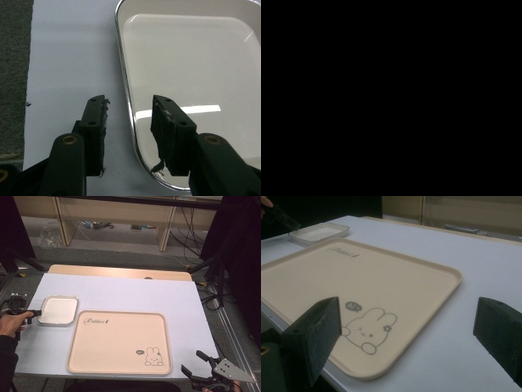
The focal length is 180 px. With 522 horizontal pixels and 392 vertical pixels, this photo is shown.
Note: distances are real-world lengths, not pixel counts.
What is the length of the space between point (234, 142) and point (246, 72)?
7.0 cm

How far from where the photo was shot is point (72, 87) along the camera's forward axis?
0.465 feet

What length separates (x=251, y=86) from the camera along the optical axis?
0.177 m

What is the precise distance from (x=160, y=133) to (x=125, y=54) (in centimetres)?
8.4

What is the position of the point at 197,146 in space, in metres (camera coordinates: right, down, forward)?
(0.024, 0.018, 0.069)

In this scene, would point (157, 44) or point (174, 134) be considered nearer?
point (174, 134)

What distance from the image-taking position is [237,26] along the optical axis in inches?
7.94

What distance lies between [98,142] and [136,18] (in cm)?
13.9

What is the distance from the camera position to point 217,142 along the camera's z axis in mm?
70

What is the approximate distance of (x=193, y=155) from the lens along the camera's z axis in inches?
2.81

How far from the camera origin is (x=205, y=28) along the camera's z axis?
190 millimetres

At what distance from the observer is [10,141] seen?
0.683 m

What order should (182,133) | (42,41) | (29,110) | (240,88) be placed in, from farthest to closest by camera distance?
(240,88) > (42,41) > (29,110) > (182,133)

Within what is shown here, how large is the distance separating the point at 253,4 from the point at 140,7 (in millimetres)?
119

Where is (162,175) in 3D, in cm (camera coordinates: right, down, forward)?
(2.2, 5.2, 12.5)

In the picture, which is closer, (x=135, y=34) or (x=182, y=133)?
(x=182, y=133)

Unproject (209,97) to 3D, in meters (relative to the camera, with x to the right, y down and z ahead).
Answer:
(0.067, -0.001, 0.162)

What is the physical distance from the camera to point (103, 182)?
0.120 metres

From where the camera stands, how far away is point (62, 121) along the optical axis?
0.431ft

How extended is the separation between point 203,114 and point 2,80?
869 mm

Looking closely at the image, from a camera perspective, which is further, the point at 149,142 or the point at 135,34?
the point at 135,34

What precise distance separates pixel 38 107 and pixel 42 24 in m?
0.078

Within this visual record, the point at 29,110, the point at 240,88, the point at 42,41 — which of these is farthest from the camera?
the point at 240,88
